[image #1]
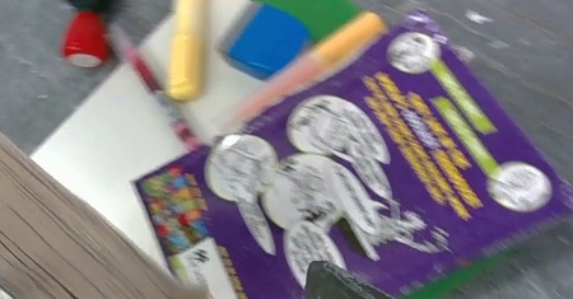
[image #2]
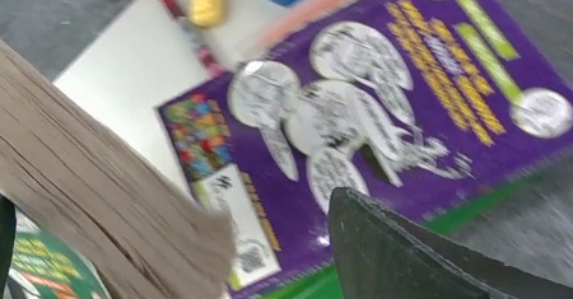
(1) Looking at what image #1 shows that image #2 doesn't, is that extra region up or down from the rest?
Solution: up
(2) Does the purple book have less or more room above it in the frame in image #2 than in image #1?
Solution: less
